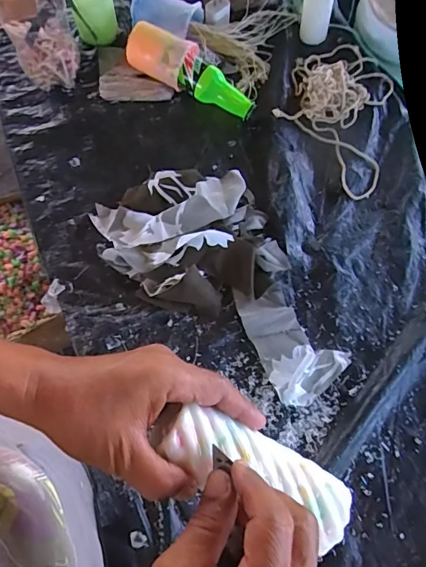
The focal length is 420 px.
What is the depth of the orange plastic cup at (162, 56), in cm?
67.0
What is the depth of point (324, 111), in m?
0.633
